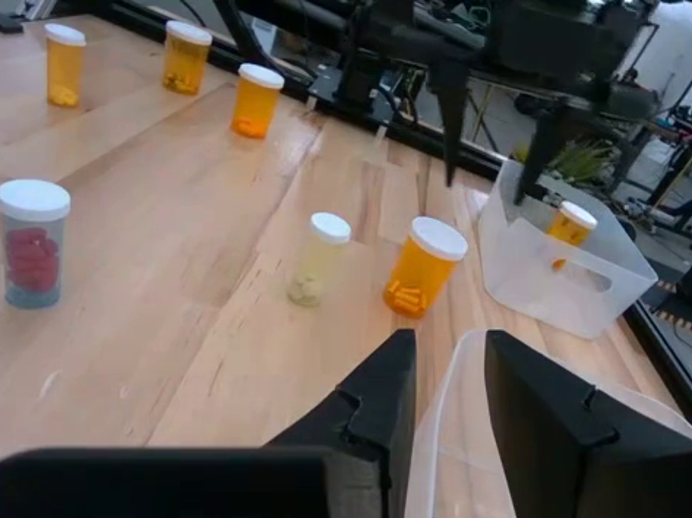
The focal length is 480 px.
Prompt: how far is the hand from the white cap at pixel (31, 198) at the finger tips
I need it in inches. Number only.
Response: 8.5

